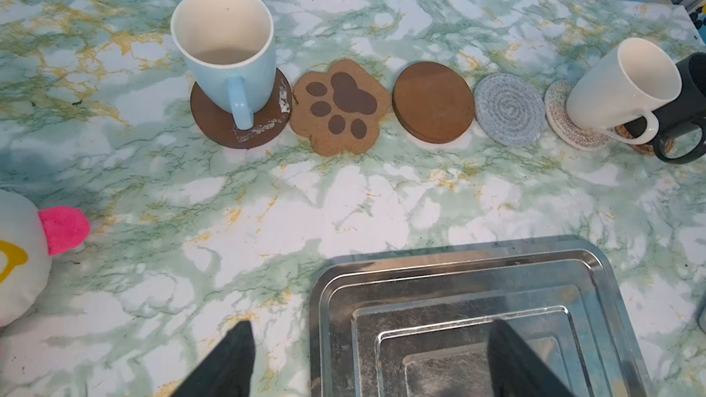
With image rows numbered from the top starting at zero, is the row number of the scuffed brown disc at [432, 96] smaller than that of the light blue cup? Answer: no
If every pixel's y were replaced by height minus y, which side would the light blue cup land on, right or left? Answer: left
The arm nudges the scuffed brown disc directly toward the light blue cup. In which image direction does the scuffed brown disc move, right or left? Answer: left
